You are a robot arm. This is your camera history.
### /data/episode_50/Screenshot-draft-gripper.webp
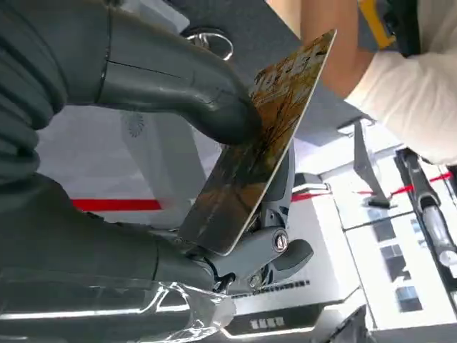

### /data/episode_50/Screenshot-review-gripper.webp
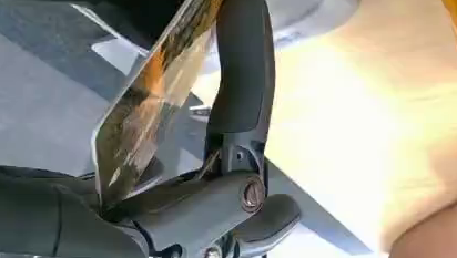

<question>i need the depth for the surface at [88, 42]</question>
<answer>1.57 m from the camera.</answer>
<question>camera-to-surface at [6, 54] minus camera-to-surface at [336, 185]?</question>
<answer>The gap is 1.26 m.</answer>
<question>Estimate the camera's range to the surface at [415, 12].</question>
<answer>Looks like 0.21 m.</answer>
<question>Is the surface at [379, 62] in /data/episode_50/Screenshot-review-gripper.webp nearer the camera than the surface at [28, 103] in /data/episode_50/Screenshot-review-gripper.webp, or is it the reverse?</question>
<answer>Pretty sure it's the surface at [379, 62] in /data/episode_50/Screenshot-review-gripper.webp.</answer>
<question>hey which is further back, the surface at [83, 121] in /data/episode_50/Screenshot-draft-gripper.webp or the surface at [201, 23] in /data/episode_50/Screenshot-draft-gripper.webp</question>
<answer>Looks like the surface at [83, 121] in /data/episode_50/Screenshot-draft-gripper.webp.</answer>
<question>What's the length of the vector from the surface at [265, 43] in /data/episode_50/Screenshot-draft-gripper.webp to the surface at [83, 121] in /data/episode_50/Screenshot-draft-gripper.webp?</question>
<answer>My estimate is 1.30 m.</answer>
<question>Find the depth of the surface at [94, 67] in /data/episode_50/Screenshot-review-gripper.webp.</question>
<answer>1.72 m, roughly.</answer>
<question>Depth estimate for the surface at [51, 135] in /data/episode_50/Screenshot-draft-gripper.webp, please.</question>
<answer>2.20 m.</answer>
